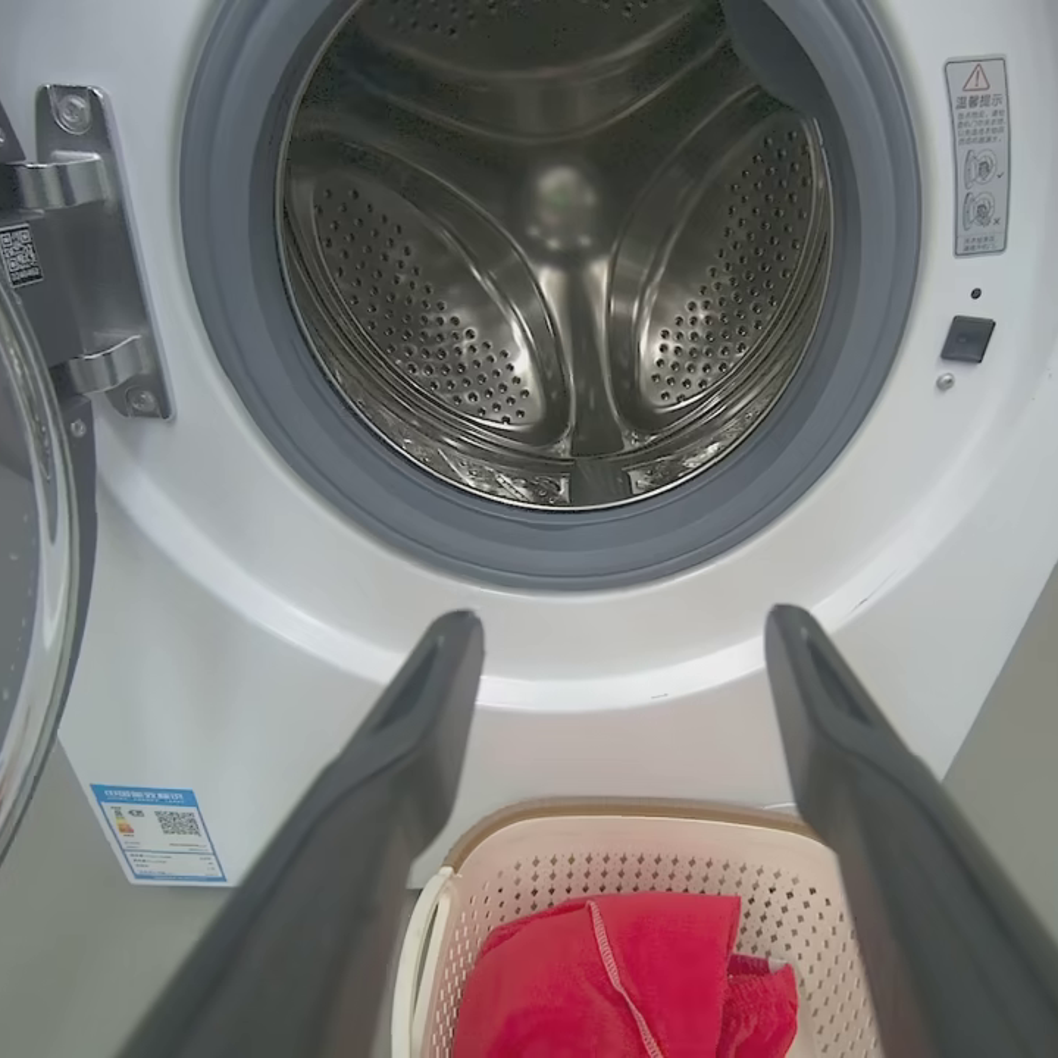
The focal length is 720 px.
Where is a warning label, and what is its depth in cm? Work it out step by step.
Position in the image: (977, 75)
Endpoints: (975, 59), (985, 253)
Apparent size = sqrt((985 - 975)^2 + (253 - 59)^2) = 194 px
Physical size: about 8.3 cm
Distance = focal length * physical size / apparent size = 720 * 8.3 / 194 = 30.8 cm
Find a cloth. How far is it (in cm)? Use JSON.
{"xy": [612, 979], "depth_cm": 40.6}
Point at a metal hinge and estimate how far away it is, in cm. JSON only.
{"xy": [50, 203], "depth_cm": 27.4}
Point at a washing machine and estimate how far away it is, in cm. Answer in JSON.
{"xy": [265, 328], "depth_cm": 33.8}
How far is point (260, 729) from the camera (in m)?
0.445
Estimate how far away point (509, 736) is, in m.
0.461
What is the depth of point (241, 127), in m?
0.293
